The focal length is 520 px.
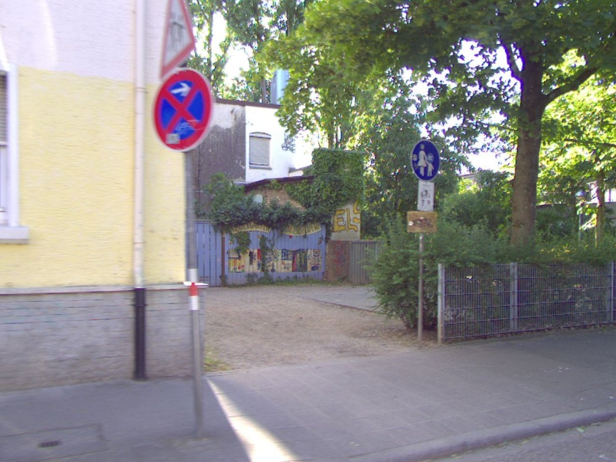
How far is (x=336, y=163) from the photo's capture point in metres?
20.3

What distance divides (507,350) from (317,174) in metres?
13.1

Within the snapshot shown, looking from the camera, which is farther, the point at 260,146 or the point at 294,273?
the point at 260,146

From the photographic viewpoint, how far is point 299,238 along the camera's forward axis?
19003 millimetres

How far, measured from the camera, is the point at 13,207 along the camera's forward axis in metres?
4.73

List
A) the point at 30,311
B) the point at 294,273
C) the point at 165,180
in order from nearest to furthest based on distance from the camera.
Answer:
the point at 30,311
the point at 165,180
the point at 294,273

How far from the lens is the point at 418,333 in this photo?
817cm

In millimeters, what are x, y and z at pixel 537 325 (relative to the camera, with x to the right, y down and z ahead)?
(3687, 1487, 8886)

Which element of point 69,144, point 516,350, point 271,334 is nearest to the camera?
point 69,144

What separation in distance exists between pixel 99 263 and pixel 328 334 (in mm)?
4115

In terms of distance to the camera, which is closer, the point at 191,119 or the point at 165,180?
the point at 191,119

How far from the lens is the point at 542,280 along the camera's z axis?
356 inches

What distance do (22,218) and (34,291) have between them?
0.71m

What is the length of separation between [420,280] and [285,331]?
2265mm

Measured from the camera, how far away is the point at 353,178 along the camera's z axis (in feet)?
66.1

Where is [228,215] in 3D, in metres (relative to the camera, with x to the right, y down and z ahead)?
(-2.70, -0.51, 17.27)

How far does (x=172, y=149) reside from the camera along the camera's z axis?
3820 mm

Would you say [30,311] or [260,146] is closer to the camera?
[30,311]

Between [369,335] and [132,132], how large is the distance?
4.74 m

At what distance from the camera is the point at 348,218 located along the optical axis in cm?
2015

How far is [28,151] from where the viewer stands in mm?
4805

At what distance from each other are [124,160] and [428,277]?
4.56m

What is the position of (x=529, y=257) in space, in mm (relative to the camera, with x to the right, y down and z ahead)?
(3524, 423, 8786)
